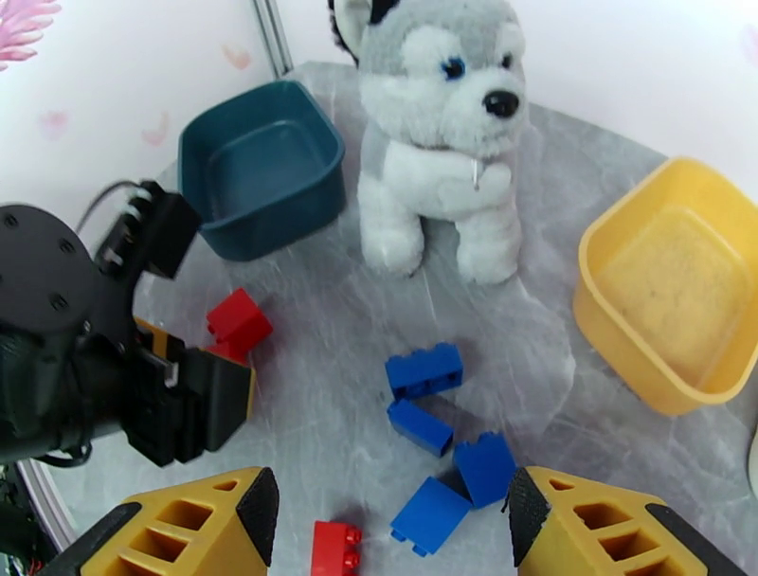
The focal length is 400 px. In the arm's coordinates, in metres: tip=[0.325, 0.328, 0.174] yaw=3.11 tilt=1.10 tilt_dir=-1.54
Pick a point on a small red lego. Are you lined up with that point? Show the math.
Small red lego: pixel (336, 549)
Where the gripper would land if it went straight down: (421, 515)
Gap right in the picture ≈ -0.048 m
Gap up in the picture ≈ -0.023 m
Picture right, in the arm's axes = (cos(yaw), sin(yaw)) = (cos(3.11), sin(3.11)) = (-1.000, 0.032)
Picture up, in the arm's axes = (-sin(yaw), cos(yaw)) = (-0.032, -1.000)
Move = gap right × picture right + gap up × picture up = -0.048 × (-1.000, 0.032) + (-0.023) × (-0.032, -1.000) = (0.049, 0.021) m
New position = tip + move = (0.325, 0.328) + (0.049, 0.021) = (0.374, 0.349) m
Distance to move = √(0.049² + 0.021²) = 0.053 m
Lined up (within 0.02 m)? 0.053 ≥ 0.02, so no
